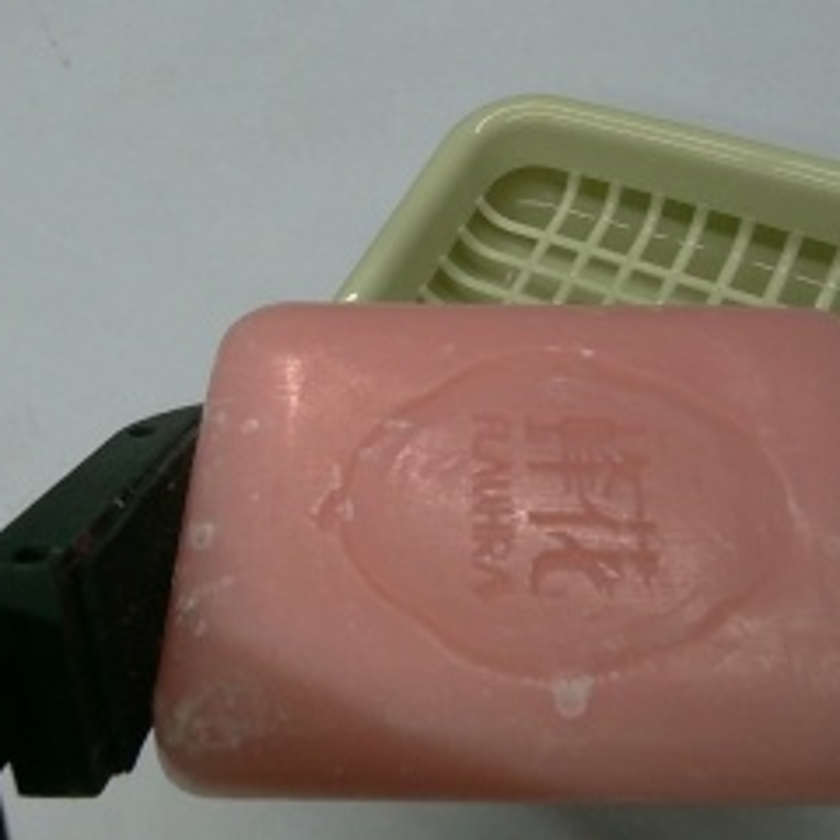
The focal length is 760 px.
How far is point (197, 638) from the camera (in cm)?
6.9
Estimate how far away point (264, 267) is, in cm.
20.1
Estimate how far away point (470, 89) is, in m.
0.218
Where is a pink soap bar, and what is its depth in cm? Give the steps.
Position in the image: (558, 579)
Opposite edges: (562, 795), (567, 309)
Apparent span = √((567 − 562)² + (795 − 309)²) = 486 px
Physical span ≈ 4.7 cm
Distance from the camera = focal length × physical span / apparent span = 760 × 4.7 / 486 = 7.3 cm
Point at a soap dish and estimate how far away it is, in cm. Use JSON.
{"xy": [579, 201], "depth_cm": 17.2}
